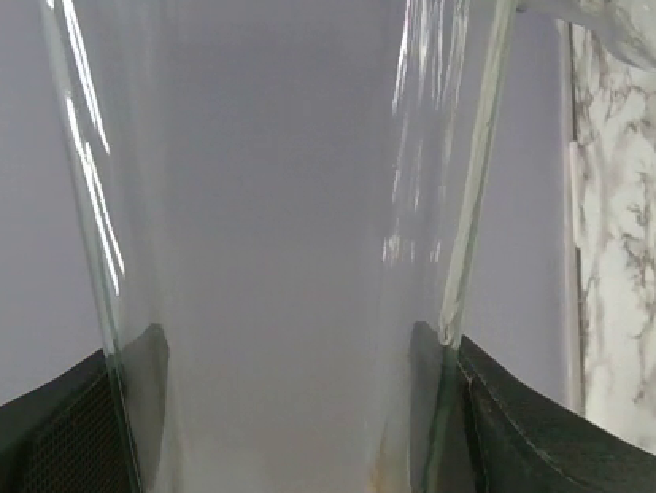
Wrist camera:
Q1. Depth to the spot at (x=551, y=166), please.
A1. 29.9 in

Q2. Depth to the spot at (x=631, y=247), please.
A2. 23.7 in

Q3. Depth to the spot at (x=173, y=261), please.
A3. 4.9 in

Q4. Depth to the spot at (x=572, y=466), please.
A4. 2.9 in

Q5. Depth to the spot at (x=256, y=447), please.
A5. 4.7 in

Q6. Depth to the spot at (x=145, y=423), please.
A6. 4.9 in

